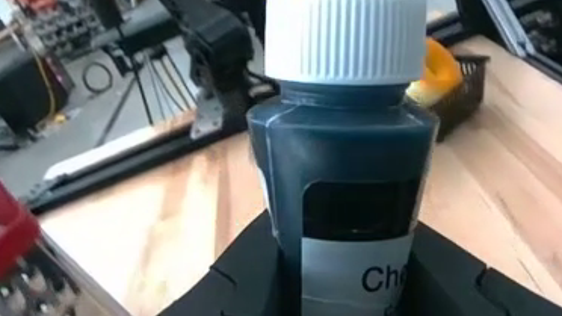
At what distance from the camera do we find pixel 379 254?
0.072 meters

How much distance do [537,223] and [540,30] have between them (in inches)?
16.55

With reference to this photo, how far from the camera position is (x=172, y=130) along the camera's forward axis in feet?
2.578

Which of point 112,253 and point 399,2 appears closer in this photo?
point 399,2

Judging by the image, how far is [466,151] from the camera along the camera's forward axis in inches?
18.85

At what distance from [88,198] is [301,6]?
2.420 ft

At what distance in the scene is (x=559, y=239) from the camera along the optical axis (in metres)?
0.353

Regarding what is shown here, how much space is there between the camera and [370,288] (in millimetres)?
73

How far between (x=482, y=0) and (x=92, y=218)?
0.604 metres

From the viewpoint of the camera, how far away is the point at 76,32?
5135 millimetres

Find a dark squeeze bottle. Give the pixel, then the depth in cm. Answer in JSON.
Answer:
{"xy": [346, 150], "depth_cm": 6.7}

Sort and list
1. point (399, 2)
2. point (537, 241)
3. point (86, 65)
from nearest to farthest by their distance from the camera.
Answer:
point (399, 2) < point (537, 241) < point (86, 65)

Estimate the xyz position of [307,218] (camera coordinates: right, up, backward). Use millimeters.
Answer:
(4, -9, -71)

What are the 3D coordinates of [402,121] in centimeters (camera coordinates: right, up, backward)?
(1.7, 0.5, -6.9)

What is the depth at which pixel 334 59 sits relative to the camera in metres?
0.067

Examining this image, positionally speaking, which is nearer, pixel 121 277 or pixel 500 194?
pixel 500 194

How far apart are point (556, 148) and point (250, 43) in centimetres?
41.5

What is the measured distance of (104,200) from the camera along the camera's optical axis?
28.28 inches
